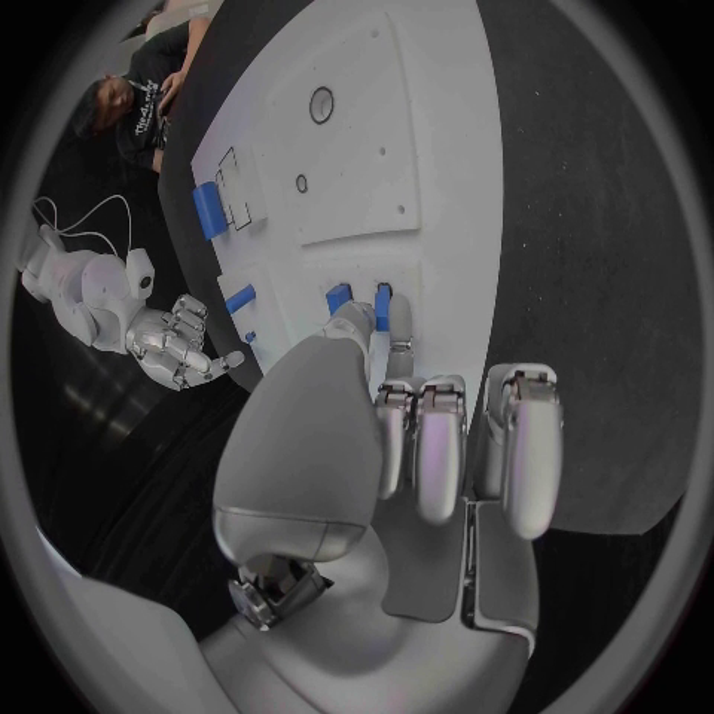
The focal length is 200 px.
The distance between the lens and pixel column 203, row 256 is 32.7 cm.
The camera is separated from pixel column 322, row 277 by 16.9 cm.
Pixel column 256, row 195 lies at roughly 16.1 cm from the camera.
Taking depth into account, pixel column 264, row 225 and pixel column 247, row 329 are 15.6 cm apart.
Pixel column 384, row 183 is at a depth of 10.6 cm.
From the viewpoint of this photo, pixel column 247, row 329 is 29.6 cm away.
How much farther pixel column 264, row 225 is than pixel column 417, row 271 from the camera: 6.2 cm.
